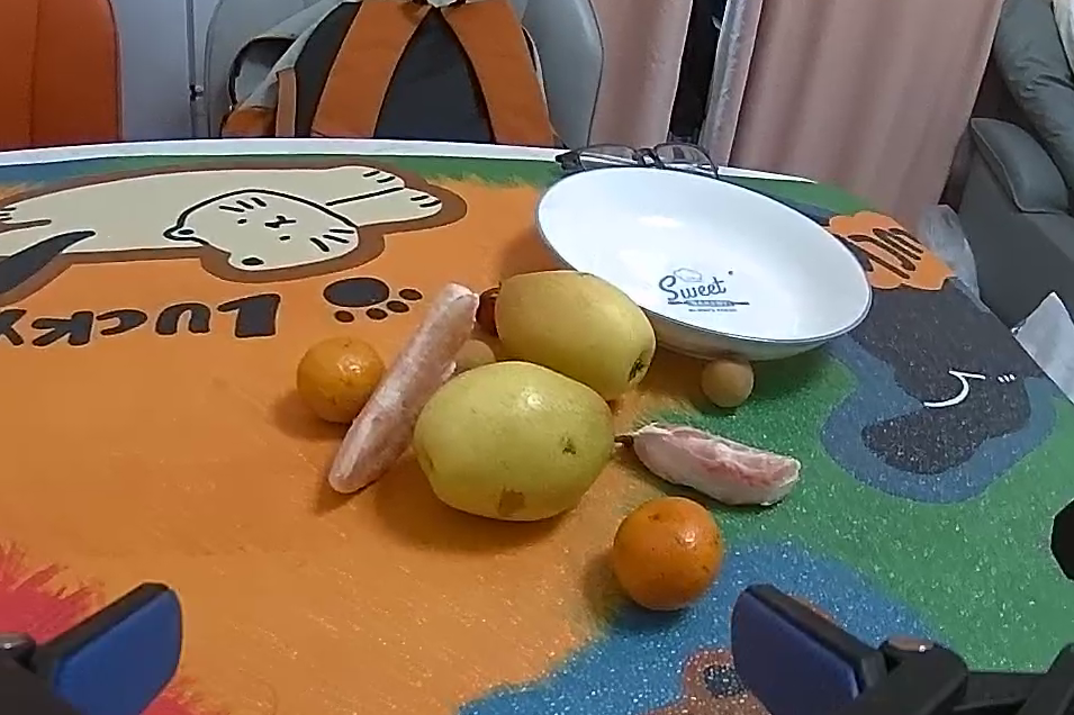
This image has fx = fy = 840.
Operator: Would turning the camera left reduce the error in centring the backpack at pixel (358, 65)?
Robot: yes
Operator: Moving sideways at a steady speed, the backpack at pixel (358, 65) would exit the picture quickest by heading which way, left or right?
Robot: left
